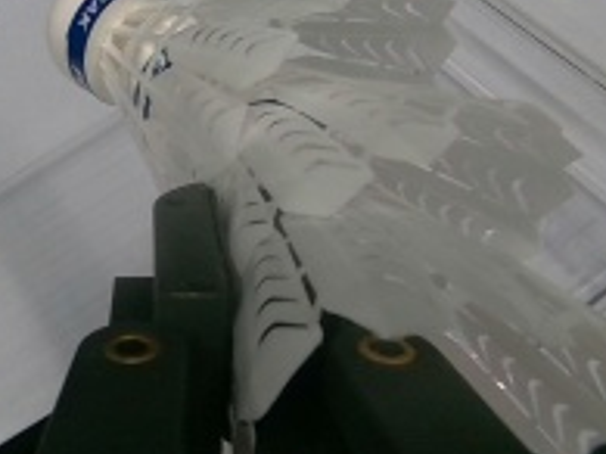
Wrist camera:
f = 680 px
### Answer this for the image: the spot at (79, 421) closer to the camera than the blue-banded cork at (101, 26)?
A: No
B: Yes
B

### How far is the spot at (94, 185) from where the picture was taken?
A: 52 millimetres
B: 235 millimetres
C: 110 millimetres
B

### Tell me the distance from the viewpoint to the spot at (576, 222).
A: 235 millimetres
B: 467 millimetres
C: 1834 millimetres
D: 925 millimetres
A

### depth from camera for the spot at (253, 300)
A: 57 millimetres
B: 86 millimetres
B

